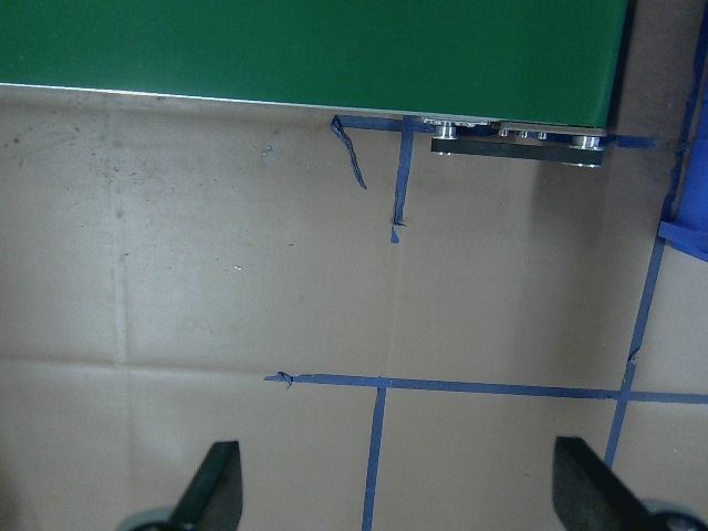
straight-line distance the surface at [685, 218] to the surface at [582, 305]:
0.11 meters
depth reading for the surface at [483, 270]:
0.47 meters
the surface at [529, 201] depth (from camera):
0.45 meters
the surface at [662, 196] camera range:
0.45 meters
